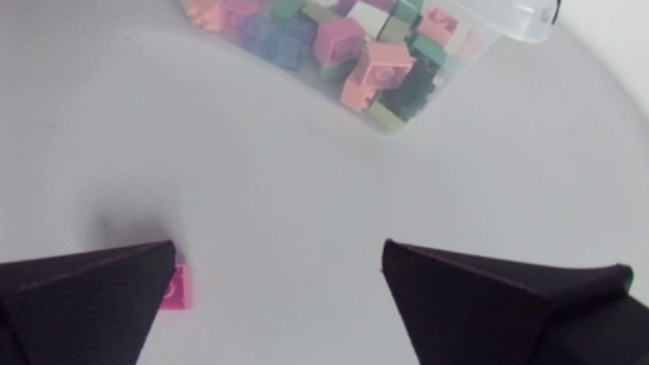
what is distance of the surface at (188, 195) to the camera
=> Roughly 238 mm
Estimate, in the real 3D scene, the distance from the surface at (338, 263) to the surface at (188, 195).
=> Roughly 121 mm
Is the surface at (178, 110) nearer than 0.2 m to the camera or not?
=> No
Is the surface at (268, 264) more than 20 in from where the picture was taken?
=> No
